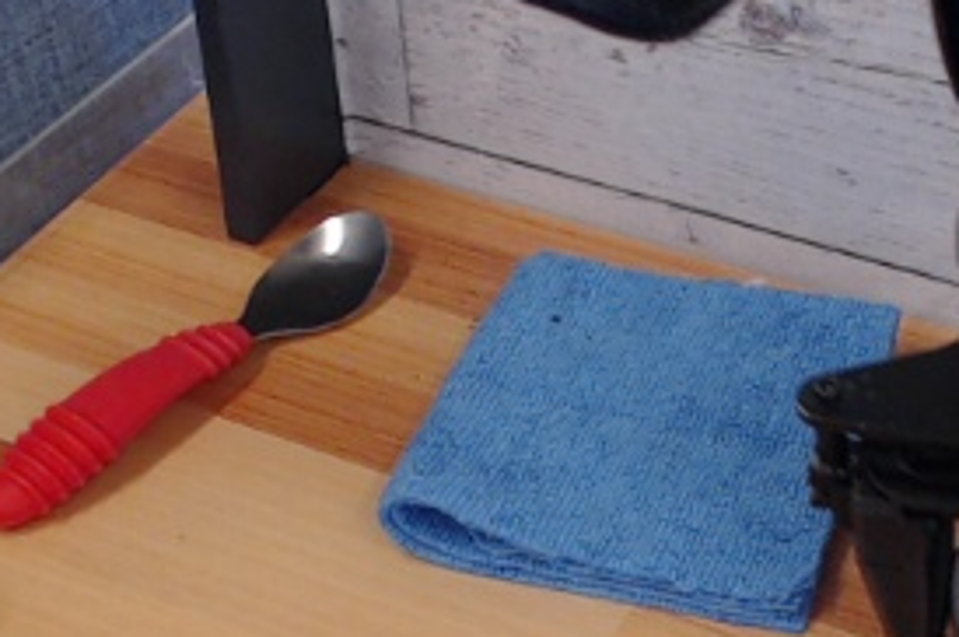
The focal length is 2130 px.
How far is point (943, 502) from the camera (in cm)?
42.1
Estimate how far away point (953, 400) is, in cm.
40.6
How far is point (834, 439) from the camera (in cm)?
41.8
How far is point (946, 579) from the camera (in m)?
0.46
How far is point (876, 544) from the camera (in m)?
0.42
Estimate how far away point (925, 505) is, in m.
0.41
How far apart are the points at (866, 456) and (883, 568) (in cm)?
2.5
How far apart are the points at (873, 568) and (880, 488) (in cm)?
2.0
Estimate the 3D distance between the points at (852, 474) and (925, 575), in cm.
2.5
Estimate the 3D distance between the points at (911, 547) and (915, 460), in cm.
1.7
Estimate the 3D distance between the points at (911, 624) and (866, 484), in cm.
3.9
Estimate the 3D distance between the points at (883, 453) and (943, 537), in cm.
3.5
